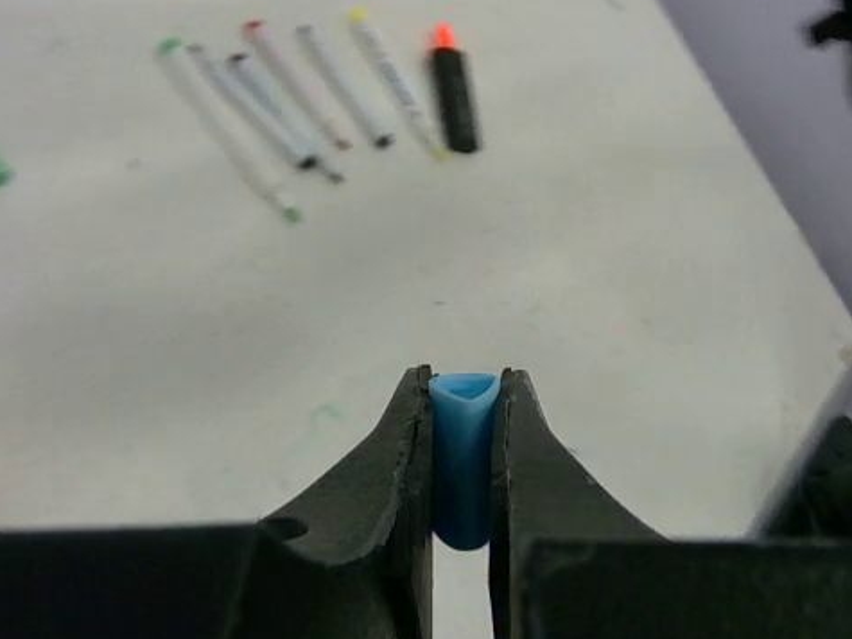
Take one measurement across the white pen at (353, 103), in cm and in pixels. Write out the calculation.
Real span ~ 8.9 cm
Edges: (298, 27), (385, 146)
Apparent span = sqrt((385 - 298)**2 + (146 - 27)**2) = 147 px
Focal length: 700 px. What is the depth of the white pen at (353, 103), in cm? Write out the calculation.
Distance from the camera = focal length * real span / apparent span = 700 * 8.9 / 147 = 42.4 cm
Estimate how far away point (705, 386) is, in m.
0.529
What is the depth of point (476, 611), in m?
0.343
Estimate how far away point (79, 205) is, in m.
0.302
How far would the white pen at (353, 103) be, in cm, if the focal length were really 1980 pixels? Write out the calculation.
Distance from the camera = focal length * real span / apparent span = 1980 * 8.9 / 147 = 119.9 cm
